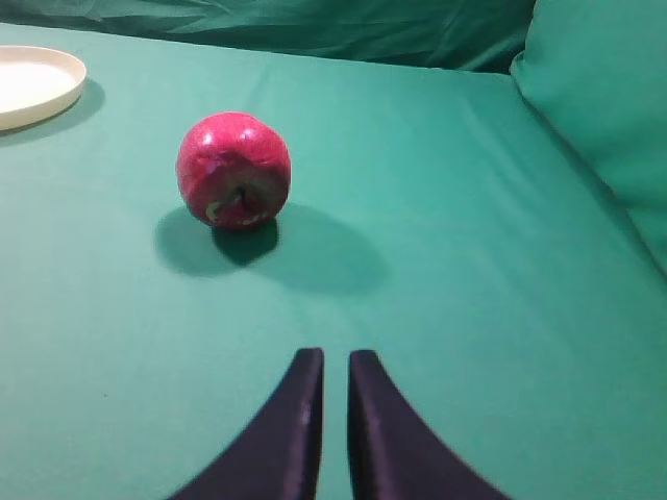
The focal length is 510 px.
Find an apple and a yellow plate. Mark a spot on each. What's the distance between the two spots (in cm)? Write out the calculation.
Apple: at (232, 170), depth ≈ 32.5 cm
Yellow plate: at (47, 94), depth ≈ 51.4 cm
Gap across the image ≈ 24.1 cm
Depth gap = 51.4 - 32.5 = 18.9 cm
Distance = sqrt(gap across the image^2 + depth gap^2) = sqrt(24.1^2 + 18.9^2) = 30.6 cm
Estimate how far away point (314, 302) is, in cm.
31.9
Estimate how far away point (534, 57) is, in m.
0.590
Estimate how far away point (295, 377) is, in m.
0.100
